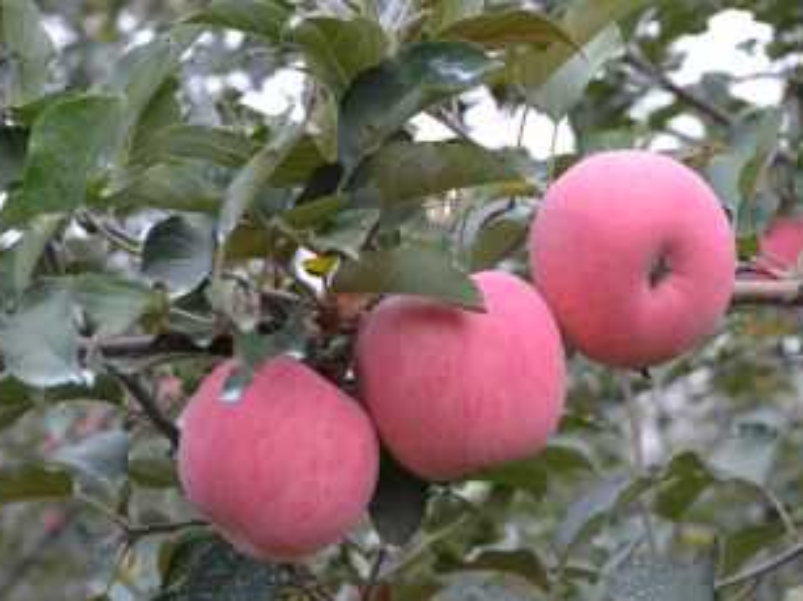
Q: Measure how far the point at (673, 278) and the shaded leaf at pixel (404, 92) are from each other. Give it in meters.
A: 0.15 m
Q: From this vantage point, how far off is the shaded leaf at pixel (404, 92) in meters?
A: 0.97 m
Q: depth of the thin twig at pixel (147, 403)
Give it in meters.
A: 1.07 m
